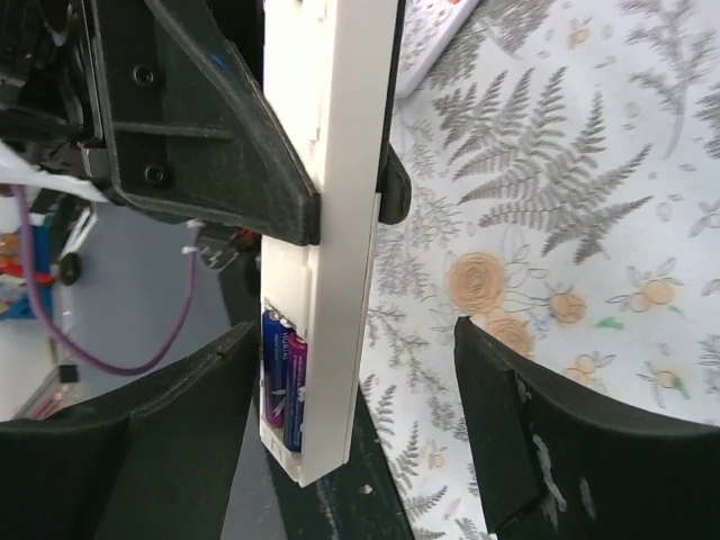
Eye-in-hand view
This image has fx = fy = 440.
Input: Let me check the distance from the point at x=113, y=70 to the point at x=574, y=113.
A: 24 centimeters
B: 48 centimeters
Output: A
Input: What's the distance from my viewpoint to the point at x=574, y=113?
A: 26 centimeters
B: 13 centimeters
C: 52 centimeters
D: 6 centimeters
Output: A
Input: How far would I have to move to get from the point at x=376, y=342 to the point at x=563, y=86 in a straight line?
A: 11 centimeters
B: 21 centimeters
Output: B
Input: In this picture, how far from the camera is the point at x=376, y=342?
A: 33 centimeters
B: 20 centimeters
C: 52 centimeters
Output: A
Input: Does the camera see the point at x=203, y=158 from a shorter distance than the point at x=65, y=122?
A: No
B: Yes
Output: B
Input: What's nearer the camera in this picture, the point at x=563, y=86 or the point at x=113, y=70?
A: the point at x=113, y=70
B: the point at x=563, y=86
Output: A
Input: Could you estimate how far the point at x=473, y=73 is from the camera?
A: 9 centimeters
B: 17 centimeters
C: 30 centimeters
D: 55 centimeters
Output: C
